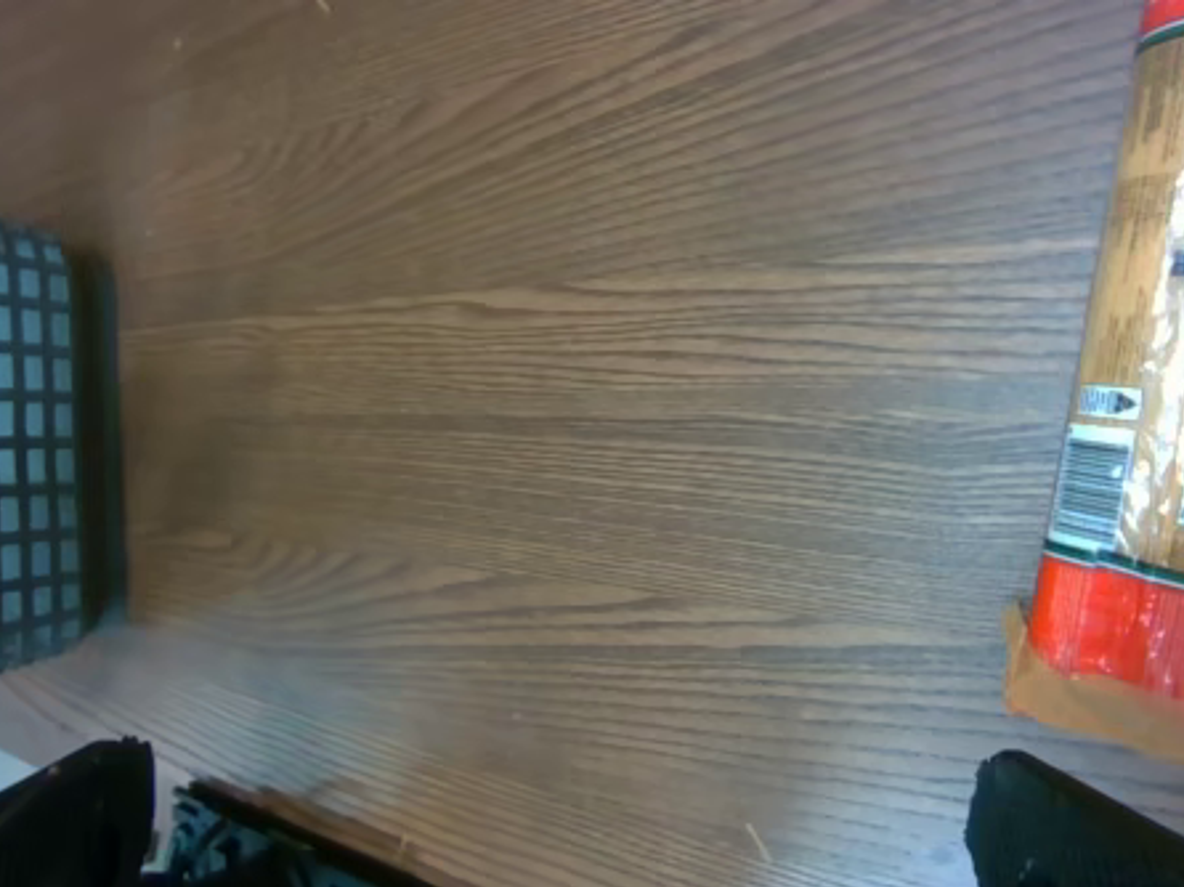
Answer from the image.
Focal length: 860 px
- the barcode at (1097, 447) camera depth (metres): 0.302
